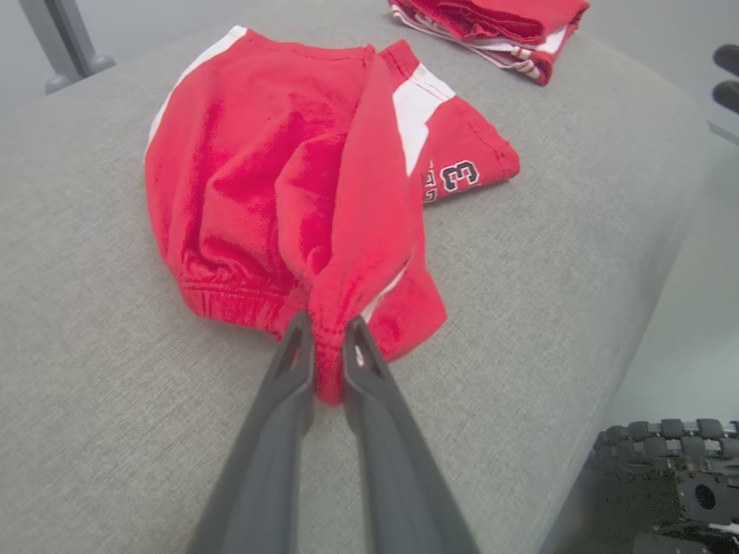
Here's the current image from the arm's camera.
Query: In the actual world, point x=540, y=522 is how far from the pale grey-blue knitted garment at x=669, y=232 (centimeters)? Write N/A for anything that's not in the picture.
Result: N/A
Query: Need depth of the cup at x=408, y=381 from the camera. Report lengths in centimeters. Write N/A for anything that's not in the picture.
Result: N/A
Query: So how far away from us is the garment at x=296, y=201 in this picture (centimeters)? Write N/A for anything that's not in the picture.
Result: About 17.3 cm
